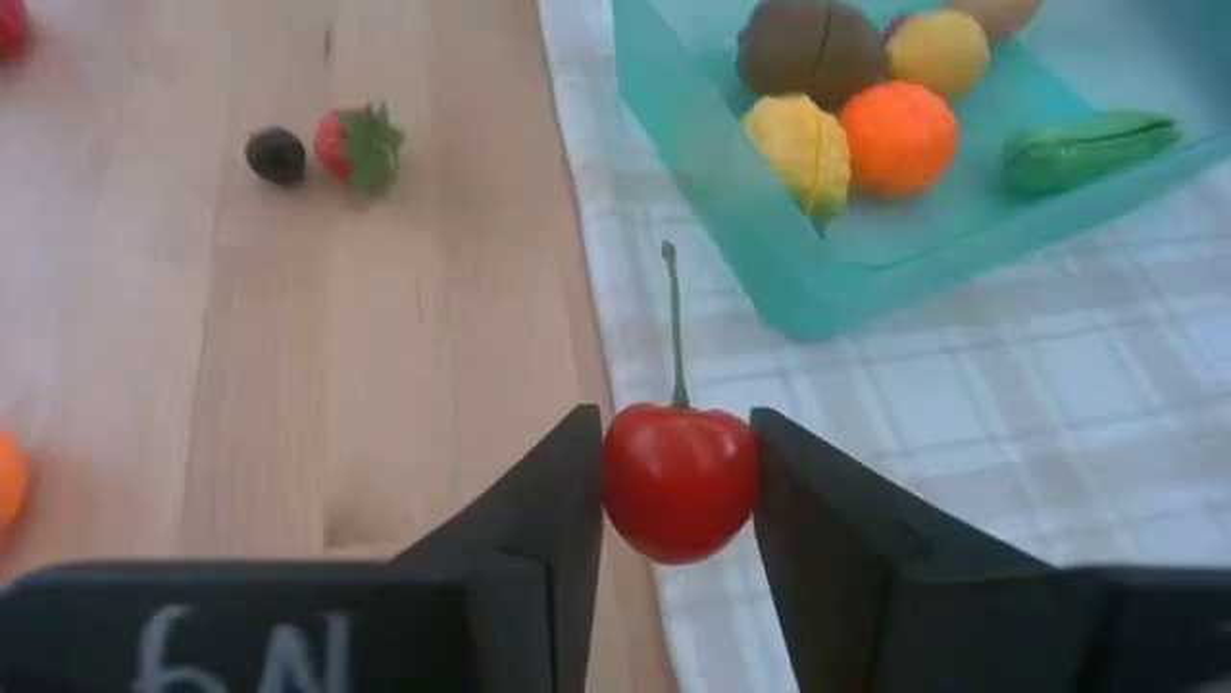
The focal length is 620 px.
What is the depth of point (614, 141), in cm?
28.8
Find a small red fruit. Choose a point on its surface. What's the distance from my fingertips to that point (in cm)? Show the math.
Where the fingertips would meet: pixel (674, 446), depth: about 10.9 cm
Small red fruit: pixel (356, 143), depth: about 25.7 cm
Forward = object depth - fingertip depth = 25.7 - 10.9 = 14.8 cm
Right of the fingertips: about -11.8 cm
Down from the fingertips: about -10.0 cm
Distance = sqrt(forward^2 + right^2 + down^2) = sqrt(14.8^2 + (-11.8)^2 + (-10.0)^2) = 21.4 cm
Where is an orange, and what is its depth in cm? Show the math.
Pixel: (899, 122)
Opposite edges: (891, 81), (913, 193)
Size in the image = sqrt((913 - 891)^2 + (193 - 81)^2) = 114 px
Actual size: about 5.0 cm
Depth = focal length * actual size / size in the image = 620 * 5.0 / 114 = 27.2 cm
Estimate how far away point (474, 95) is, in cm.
30.6
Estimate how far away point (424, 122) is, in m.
0.295
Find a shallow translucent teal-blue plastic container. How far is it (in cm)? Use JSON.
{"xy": [1108, 54], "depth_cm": 32.5}
